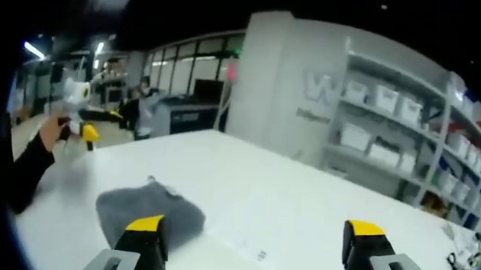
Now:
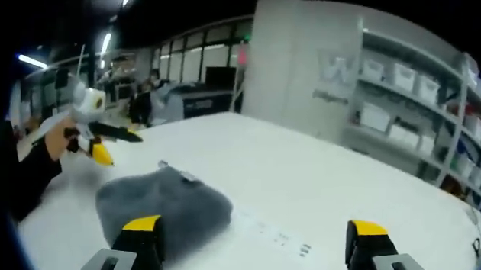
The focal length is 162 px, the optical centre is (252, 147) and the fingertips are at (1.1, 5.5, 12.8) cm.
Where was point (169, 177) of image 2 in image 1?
[156, 191]
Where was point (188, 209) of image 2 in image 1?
[170, 218]
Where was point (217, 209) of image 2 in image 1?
[193, 220]
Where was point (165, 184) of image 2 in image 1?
[152, 196]
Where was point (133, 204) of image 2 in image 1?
[128, 210]
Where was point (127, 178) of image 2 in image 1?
[123, 190]
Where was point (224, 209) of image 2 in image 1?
[198, 220]
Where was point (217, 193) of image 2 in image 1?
[193, 206]
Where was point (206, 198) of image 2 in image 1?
[184, 210]
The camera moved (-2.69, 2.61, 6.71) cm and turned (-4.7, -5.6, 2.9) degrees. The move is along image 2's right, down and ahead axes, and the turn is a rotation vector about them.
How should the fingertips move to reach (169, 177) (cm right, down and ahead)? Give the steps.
Match in image 1: (156, 191)
Lens distortion: too large to triangulate
Depth ≈ 25.0 cm
Right of the camera ≈ -14.3 cm
Down from the camera ≈ 5.1 cm
Offset = (right, down, depth) − fingertips = (-14.3, 5.1, 25.0) − (1.1, 5.5, 12.8) = (-15.4, -0.4, 12.2) cm
Would the fingertips close on that exact spot? no
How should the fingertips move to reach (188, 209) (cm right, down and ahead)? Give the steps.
Match in image 1: (170, 218)
Lens distortion: too large to triangulate
Depth ≈ 19.3 cm
Right of the camera ≈ -8.5 cm
Down from the camera ≈ 8.3 cm
Offset = (right, down, depth) − fingertips = (-8.5, 8.3, 19.3) − (1.1, 5.5, 12.8) = (-9.6, 2.8, 6.5) cm
Would the fingertips close on that exact spot? no
